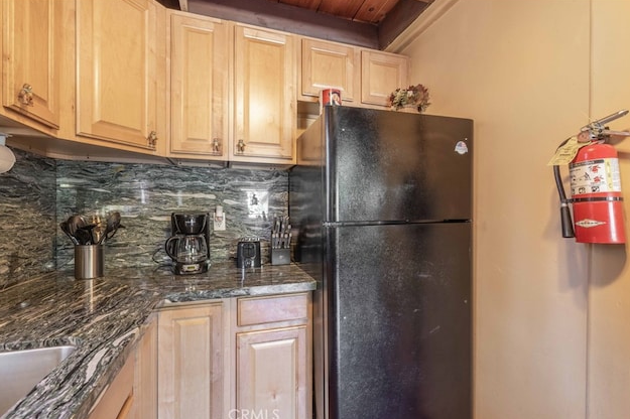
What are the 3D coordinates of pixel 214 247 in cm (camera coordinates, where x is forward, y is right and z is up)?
(175, -64, -24)

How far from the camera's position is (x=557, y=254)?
104cm

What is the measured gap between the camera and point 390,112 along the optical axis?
4.02ft

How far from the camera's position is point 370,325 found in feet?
3.95

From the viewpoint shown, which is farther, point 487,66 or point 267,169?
point 267,169

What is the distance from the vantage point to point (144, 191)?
1.64m

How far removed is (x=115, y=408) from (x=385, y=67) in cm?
204

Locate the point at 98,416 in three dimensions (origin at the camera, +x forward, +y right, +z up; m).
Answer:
(0.63, -0.49, -0.47)

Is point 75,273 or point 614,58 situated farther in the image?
point 75,273

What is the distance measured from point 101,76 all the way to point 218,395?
4.84 feet

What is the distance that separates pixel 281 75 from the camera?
5.17 ft

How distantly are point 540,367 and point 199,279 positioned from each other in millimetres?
1532

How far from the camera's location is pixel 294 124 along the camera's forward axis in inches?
63.4

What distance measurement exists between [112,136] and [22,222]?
23.4 inches

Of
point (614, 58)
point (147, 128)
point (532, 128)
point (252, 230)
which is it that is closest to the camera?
point (614, 58)

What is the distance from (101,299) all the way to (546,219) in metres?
1.78

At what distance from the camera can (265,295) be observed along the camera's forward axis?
4.19 ft

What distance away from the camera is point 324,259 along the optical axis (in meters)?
1.22

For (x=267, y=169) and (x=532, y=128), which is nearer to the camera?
(x=532, y=128)

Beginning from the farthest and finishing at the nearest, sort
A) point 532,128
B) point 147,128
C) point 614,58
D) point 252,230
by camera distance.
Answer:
point 252,230, point 147,128, point 532,128, point 614,58

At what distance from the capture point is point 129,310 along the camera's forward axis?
38.7 inches

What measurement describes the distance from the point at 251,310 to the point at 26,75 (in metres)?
1.16

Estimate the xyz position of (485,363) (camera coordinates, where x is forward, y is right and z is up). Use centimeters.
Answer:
(136, 84, -76)
